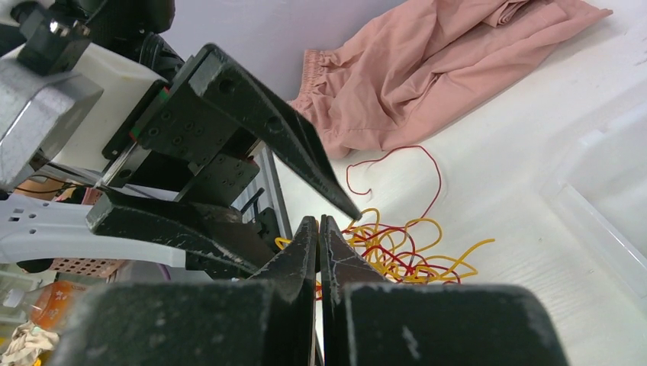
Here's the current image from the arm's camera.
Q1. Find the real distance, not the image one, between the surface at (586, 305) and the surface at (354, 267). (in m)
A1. about 0.28m

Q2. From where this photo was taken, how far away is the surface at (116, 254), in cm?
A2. about 38cm

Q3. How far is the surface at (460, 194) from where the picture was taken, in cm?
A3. about 37cm

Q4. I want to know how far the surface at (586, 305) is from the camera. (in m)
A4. about 0.27m

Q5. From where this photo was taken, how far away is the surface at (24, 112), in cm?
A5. about 11cm

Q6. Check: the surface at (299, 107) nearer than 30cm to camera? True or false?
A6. false

